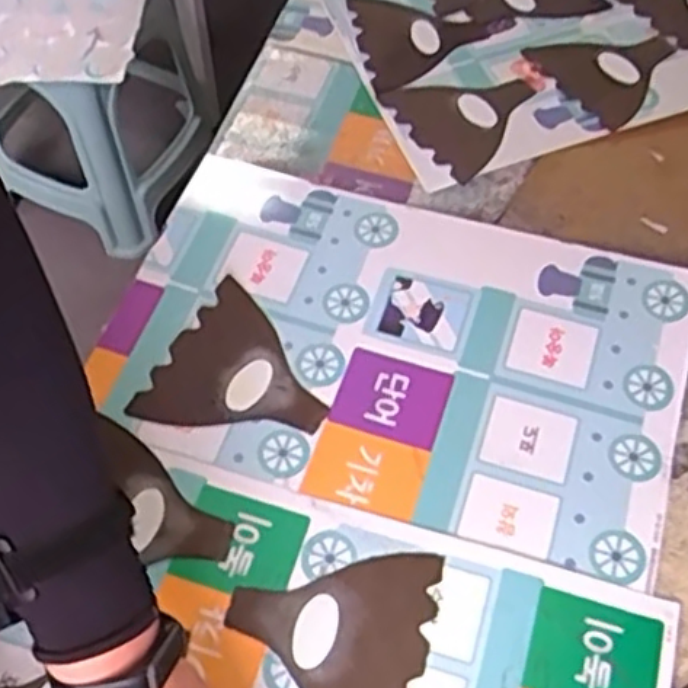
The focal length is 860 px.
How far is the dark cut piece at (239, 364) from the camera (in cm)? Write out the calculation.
Endpoints: (236, 279), (127, 415)
Real size ≈ 13.8 cm
Apparent size = √((236 − 127)² + (415 − 279)²) = 174 px
Distance from the camera = focal length × real size / apparent size = 860 × 13.8 / 174 = 68.2 cm
